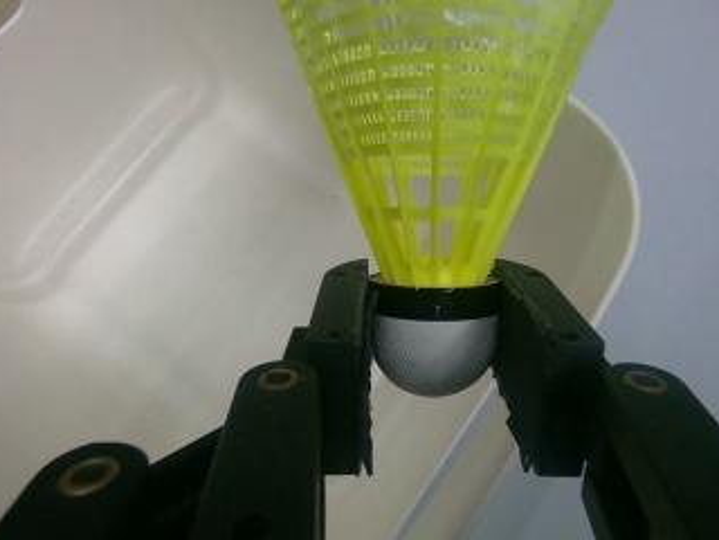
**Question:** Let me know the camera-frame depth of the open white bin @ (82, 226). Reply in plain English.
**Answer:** Seen from the camera, the open white bin @ (82, 226) lies at a depth of 28.4 centimeters.

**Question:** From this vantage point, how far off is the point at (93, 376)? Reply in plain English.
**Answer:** From where the picture was taken, the point at (93, 376) is about 26.8 centimeters away.

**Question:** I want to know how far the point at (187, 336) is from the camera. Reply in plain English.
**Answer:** The point at (187, 336) appears at a camera distance of 27.0 centimeters.

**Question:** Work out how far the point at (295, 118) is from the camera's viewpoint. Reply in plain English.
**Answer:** The picture puts the point at (295, 118) at a depth of 26.9 centimeters.

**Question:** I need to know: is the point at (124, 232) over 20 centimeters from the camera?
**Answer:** yep

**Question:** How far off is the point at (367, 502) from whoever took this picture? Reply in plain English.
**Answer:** The distance from the camera to the point at (367, 502) is 25.1 centimeters.

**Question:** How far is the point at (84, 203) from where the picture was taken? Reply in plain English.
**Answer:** Measured from the camera, the point at (84, 203) is 28.6 centimeters away.

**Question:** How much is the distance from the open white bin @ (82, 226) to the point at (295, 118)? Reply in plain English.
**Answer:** As the crow flies, the open white bin @ (82, 226) to the point at (295, 118) is 13.6 centimeters.

